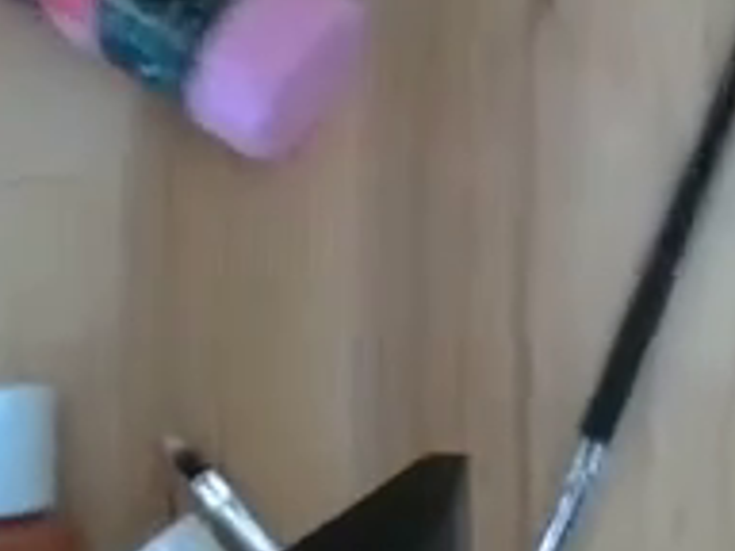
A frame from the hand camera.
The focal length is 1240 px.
i need the depth for the thin brush near 668,262
Give it in inches. A rough figure will do.
=> 9
How much distance separates the camera from the spot at pixel 250,407? Give it in inches. A rough figure will do.
=> 9
Along the viewing direction, how far away is the spot at pixel 499,468? Give it in inches. A rough figure will do.
=> 9
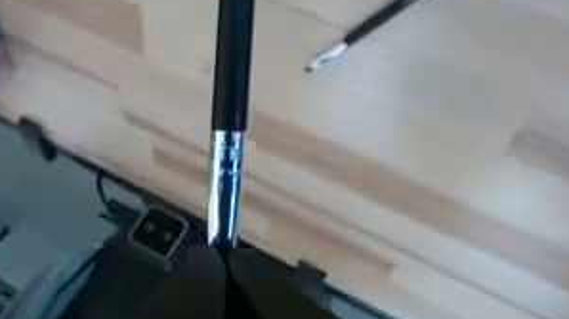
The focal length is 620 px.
i need the depth for the silver ferrule near 220,184
Give it in inches. A rough figure will do.
=> 4
How much distance separates the camera from the spot at pixel 272,65? Give it in inches. A rough figure will do.
=> 15
Along the viewing direction, how far away is the spot at pixel 539,201? Give it in inches. A rough figure will do.
=> 14
